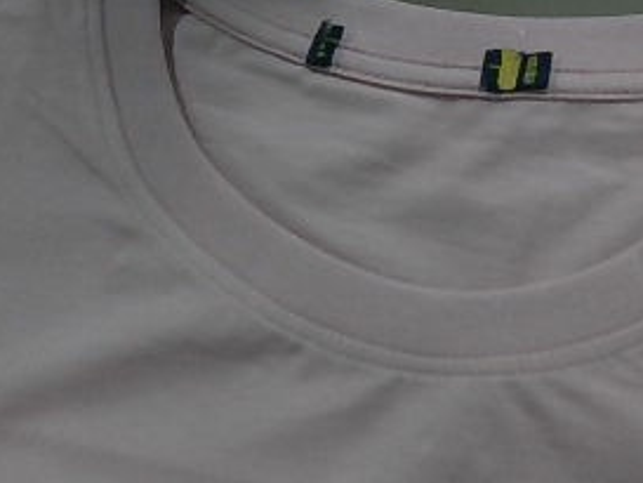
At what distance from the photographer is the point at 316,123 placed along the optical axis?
0.278 m

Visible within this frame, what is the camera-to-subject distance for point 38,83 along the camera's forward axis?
0.301 metres

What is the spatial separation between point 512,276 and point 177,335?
8.0 cm

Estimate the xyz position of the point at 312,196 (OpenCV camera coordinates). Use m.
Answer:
(-0.002, -0.011, 0.272)

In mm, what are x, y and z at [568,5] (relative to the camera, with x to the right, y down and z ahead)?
(63, -61, 272)

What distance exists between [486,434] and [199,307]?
0.076 meters

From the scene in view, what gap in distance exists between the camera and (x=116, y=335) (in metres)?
0.272

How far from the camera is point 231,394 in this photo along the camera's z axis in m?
0.260

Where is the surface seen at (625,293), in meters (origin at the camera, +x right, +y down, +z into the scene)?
(0.069, 0.012, 0.245)

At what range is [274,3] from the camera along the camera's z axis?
0.957 ft

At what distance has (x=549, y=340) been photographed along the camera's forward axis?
0.245 meters

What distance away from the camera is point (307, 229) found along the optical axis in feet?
0.882

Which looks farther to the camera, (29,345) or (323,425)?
(29,345)

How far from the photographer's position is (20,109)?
0.985 feet

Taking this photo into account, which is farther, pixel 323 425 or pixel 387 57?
pixel 387 57

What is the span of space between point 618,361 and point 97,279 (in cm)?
12.7

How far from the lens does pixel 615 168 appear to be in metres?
0.255

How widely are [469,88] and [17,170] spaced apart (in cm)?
11.8

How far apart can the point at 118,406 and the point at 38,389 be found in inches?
0.81

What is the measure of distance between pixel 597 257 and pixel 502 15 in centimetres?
7.0

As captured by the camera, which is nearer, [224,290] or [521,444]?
[521,444]
